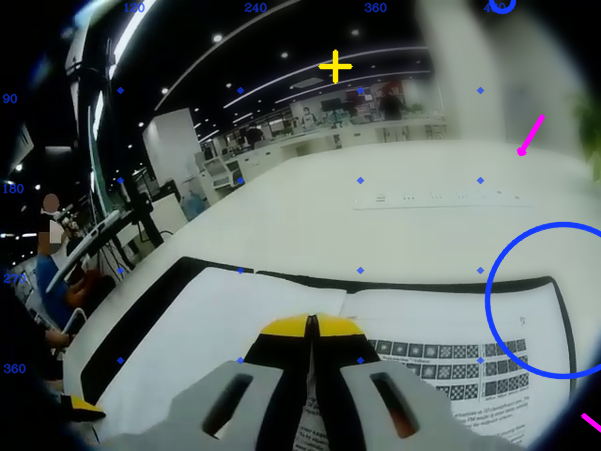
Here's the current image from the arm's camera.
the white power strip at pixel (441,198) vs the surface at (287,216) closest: the white power strip at pixel (441,198)
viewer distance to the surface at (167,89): 225 cm
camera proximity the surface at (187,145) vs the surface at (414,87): the surface at (187,145)
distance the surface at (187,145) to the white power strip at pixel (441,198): 498 cm
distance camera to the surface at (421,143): 59 cm
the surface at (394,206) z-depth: 25 cm
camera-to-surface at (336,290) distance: 14 cm
